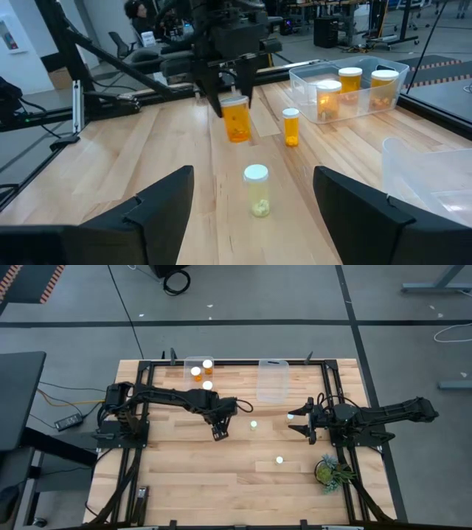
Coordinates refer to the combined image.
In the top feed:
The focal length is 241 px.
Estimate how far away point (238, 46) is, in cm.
28.7
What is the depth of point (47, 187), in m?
0.41
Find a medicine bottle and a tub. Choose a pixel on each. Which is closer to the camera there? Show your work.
Medicine bottle: pixel (236, 119), depth ≈ 37.5 cm
Tub: pixel (350, 99), depth ≈ 45.0 cm
Compare the depths: 37.5 < 45.0
Closer to the camera: medicine bottle
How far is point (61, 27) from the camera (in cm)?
61.3
